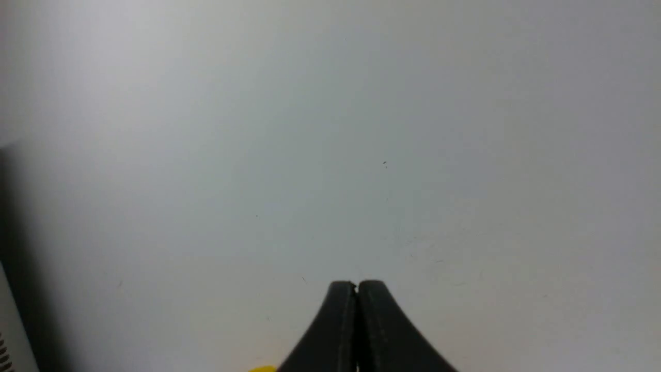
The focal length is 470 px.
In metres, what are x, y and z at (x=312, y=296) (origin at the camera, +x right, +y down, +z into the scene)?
(-0.046, 0.165, 0.758)

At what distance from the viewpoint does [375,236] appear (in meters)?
0.685

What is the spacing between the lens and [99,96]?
75.1 cm

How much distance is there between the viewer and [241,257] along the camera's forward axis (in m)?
0.779

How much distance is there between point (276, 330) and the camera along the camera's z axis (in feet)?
2.628

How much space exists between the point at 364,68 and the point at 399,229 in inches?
9.00

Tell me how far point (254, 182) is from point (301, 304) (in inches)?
8.48

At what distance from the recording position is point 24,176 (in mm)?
847

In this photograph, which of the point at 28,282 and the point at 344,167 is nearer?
the point at 344,167

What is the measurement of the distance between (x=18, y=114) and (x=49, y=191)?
0.141 m

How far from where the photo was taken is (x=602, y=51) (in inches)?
21.68

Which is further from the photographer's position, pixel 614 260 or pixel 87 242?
pixel 87 242

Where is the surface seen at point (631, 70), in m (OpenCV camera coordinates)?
(0.338, -0.145, 0.546)

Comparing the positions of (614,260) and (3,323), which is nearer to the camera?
(614,260)

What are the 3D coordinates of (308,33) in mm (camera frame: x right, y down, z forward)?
(-43, -218, 635)

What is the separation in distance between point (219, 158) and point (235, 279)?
211 mm

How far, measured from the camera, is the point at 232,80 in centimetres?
68.5

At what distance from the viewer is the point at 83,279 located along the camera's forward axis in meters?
0.891

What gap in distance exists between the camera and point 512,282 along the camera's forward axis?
0.637 metres

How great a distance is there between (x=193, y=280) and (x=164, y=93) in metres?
0.324

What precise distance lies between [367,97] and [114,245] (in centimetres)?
54.1
